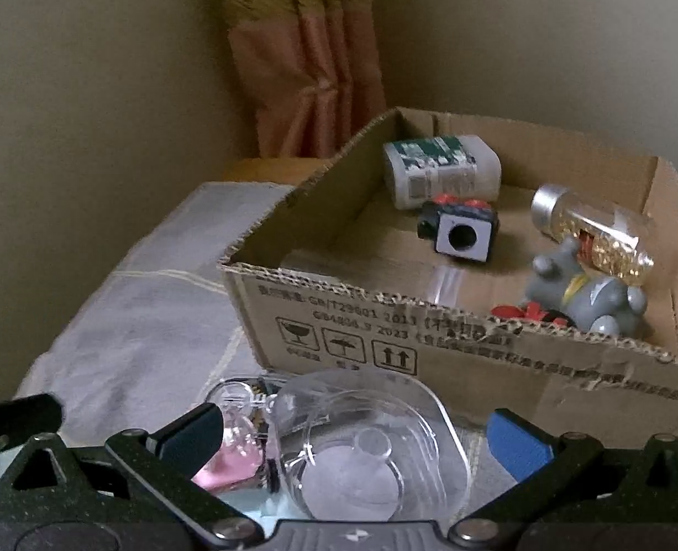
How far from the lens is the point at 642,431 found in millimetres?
135

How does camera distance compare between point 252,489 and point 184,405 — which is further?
point 184,405

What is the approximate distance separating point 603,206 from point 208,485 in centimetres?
29.4

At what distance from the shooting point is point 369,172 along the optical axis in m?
0.32

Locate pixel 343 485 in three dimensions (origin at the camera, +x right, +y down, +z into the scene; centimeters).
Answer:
(0.1, 9.6, 17.2)

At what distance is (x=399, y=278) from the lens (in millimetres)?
255

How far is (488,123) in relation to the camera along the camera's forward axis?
322mm

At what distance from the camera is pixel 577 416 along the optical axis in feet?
0.49

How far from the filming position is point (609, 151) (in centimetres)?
28.1

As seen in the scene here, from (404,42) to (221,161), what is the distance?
0.47 meters

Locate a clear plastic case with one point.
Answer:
(371,449)

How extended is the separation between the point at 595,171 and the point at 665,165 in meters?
0.07

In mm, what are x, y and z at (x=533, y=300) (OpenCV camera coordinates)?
(103, 12, 202)

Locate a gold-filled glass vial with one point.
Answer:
[598, 234]

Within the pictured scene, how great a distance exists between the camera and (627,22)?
0.53 metres

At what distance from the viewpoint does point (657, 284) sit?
0.727ft

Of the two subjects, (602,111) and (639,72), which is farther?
(602,111)

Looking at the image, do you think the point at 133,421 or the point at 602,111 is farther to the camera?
the point at 602,111

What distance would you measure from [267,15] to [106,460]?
630 mm

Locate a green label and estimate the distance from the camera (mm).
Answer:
(437, 170), 288 mm
